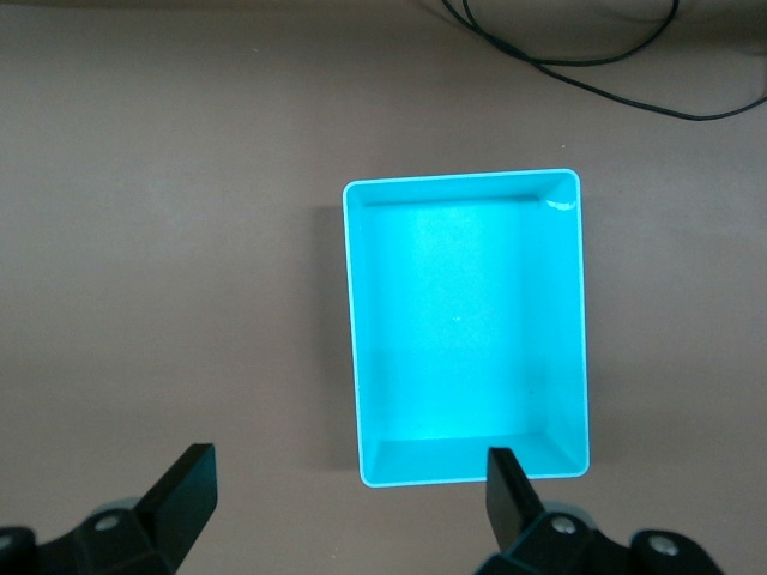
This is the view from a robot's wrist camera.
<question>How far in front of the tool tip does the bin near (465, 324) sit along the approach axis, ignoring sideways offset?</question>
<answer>40.5 cm</answer>
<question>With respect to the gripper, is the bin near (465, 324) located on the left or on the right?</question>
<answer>Right</answer>
